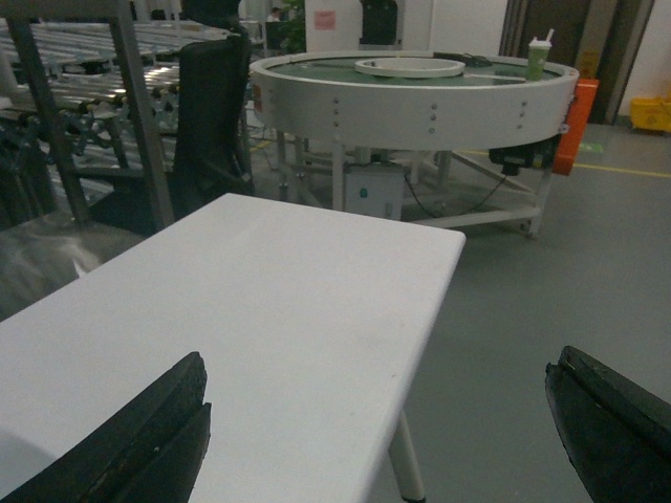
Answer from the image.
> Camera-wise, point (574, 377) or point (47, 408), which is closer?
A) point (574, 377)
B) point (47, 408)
A)
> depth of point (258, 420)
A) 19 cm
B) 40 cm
B)
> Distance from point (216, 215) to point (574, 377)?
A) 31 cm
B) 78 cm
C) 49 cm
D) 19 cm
B)
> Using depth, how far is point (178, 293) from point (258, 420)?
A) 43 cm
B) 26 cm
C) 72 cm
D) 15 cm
B)
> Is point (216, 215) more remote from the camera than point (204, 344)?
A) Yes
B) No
A)
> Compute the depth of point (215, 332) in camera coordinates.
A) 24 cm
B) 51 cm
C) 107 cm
B)
